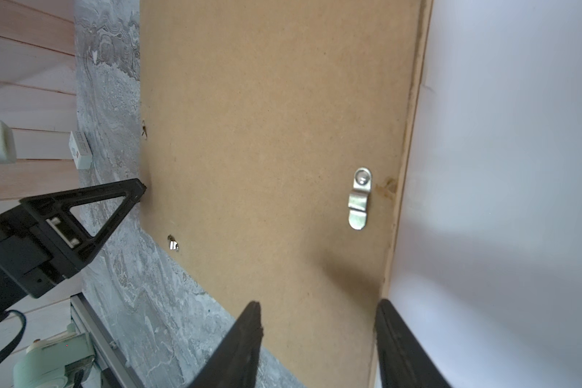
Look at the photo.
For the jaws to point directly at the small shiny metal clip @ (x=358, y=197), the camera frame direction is up.
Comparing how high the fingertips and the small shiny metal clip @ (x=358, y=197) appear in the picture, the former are lower.
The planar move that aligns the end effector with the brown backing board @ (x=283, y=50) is 1.5 centimetres left and 8.5 centimetres up.
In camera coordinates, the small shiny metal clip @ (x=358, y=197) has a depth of 10.9 centimetres.
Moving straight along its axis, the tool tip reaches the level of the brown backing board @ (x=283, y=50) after 7.4 centimetres.
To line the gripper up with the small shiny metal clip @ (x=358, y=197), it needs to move 2.0 centimetres right.
